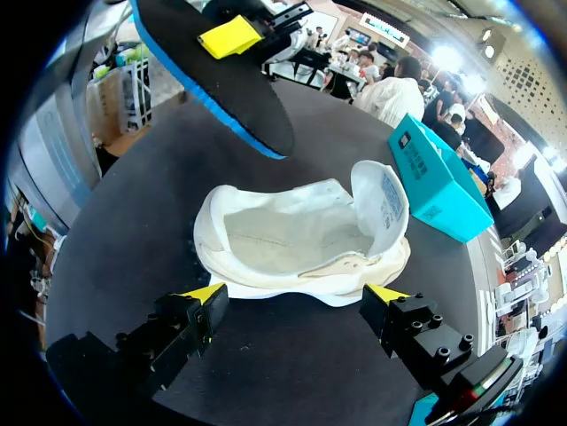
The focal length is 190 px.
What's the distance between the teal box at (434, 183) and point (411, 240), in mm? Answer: It comes to 142 millimetres.
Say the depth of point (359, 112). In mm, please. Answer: Point (359, 112) sits about 680 millimetres away.
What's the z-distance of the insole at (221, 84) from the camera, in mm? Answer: I'd say 66 millimetres.
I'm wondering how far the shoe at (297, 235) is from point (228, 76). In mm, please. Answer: Just about 169 millimetres.
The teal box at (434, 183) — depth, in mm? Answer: That's 330 millimetres.
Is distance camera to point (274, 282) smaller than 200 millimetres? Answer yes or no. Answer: yes
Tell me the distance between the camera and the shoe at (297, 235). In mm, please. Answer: That's 209 millimetres.
